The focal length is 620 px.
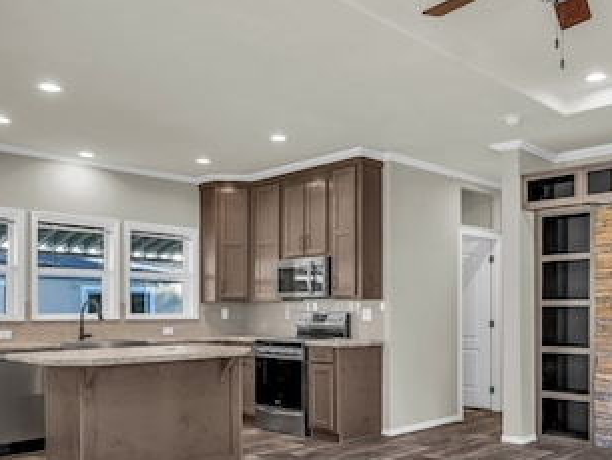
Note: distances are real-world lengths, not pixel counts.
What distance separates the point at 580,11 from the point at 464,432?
14.0 feet

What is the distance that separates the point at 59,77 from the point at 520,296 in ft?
13.1

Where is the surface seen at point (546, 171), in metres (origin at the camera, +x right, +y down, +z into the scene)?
(2.20, -0.52, 5.54)

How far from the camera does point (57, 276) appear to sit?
6393 mm

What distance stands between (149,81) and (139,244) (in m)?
2.93

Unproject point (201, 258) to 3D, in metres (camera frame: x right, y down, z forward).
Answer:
(-1.16, 0.35, 7.36)

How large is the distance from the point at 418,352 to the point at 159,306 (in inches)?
115

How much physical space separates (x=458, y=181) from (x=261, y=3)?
4.11 meters

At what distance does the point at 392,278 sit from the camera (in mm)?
5980

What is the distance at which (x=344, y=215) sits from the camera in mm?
6065

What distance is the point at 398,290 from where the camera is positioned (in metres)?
6.02

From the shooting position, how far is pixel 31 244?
622 cm

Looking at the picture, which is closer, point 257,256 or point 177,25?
point 177,25

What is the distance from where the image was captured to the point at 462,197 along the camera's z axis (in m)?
7.60

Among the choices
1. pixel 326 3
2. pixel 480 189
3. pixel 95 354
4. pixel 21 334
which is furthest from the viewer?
pixel 480 189

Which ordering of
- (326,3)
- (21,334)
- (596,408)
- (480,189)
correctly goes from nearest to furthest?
(326,3)
(596,408)
(21,334)
(480,189)

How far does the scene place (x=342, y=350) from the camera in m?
5.60

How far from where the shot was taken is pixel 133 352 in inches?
175

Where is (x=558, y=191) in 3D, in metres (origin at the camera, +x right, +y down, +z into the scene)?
(2.39, -0.36, 5.72)

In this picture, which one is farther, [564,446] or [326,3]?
[564,446]

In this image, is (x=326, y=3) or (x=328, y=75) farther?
(x=328, y=75)

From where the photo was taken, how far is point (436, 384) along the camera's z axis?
6268 mm

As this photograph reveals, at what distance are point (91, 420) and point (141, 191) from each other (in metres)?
3.36
